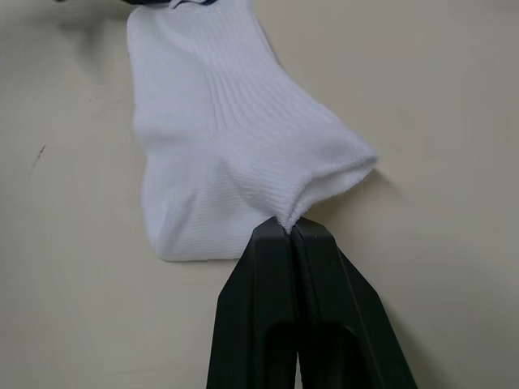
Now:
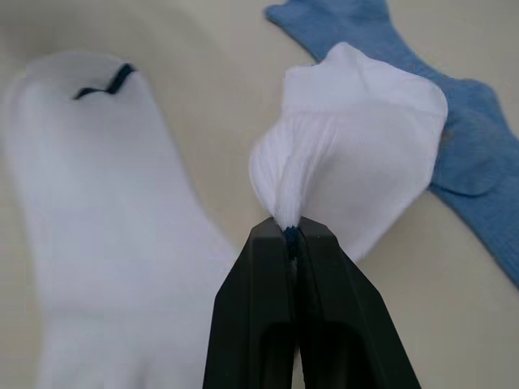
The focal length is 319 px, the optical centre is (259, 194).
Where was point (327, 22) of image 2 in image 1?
out of view
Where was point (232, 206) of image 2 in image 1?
[346, 85]
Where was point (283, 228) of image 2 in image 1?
on the gripper
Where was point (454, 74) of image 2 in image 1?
out of view
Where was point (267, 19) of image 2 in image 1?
out of view
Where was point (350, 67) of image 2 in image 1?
out of view
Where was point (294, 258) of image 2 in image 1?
on the gripper
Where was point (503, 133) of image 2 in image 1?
out of view
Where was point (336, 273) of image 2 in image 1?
on the gripper
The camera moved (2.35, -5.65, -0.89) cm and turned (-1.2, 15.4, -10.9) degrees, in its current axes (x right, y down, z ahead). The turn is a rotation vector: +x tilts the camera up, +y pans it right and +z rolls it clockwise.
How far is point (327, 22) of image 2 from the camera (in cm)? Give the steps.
Same point in image 1: out of view, so can't triangulate
Depth by eye ≈ 24.4 cm
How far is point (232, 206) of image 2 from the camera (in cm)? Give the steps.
Same point in image 1: (346, 85)
Lens distortion: small
Corrected for the turn = (346, 85) rotated by (1.2, -15.4, 10.9) degrees = (278, 92)
Disparity in y = 92 - 206 = -114 px
Pixels from centre = 92 - 194 = -102 px
Depth = (focal length * move down - pixels from centre * move ahead) / disparity = (319 * (-5.65) - (-102) * (-0.89)) / (-114) = (-1802.35 - 90.78) / (-114) = -1893.13 / (-114) = 16.6 cm
